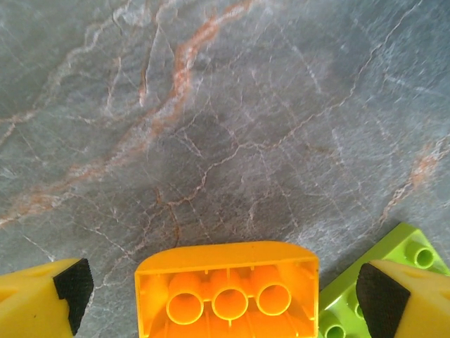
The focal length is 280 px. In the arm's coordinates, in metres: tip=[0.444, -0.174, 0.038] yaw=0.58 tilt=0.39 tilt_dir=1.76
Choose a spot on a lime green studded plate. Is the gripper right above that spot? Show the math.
Lime green studded plate: at (411, 250)
Where the gripper would land: (223, 268)
Gap right in the image ~ 0.082 m
Gap up in the image ~ -0.003 m
Image right, in the arm's axes = (cos(yaw), sin(yaw)) = (cos(0.58), sin(0.58)) = (0.836, 0.548)
Image up, in the arm's axes = (-sin(yaw), cos(yaw)) = (-0.548, 0.836)
Move = gap right * image right + gap up * image up = 0.082 * (0.836, 0.548) + (-0.003) * (-0.548, 0.836) = (0.070, 0.042) m
Goal = tip + move = (0.444, -0.174) + (0.070, 0.042) = (0.514, -0.132) m
Distance to move = sqrt(0.070**2 + 0.042**2) = 0.082 m
Lined up (within 0.02 m)? 0.082 >= 0.02, so no
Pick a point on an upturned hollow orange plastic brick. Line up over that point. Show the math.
Upturned hollow orange plastic brick: at (226, 292)
Where the gripper would land: (223, 268)
Gap right in the image ~ 0.001 m
Gap up in the image ~ -0.011 m
Image right, in the arm's axes = (cos(yaw), sin(yaw)) = (cos(0.58), sin(0.58)) = (0.836, 0.548)
Image up, in the arm's axes = (-sin(yaw), cos(yaw)) = (-0.548, 0.836)
Move = gap right * image right + gap up * image up = 0.001 * (0.836, 0.548) + (-0.011) * (-0.548, 0.836) = (0.007, -0.009) m
Goal = tip + move = (0.444, -0.174) + (0.007, -0.009) = (0.451, -0.183) m
Distance to move = sqrt(0.007**2 + (-0.009)**2) = 0.011 m
Lined up before the move (within 0.02 m)? 0.011 < 0.02, so yes
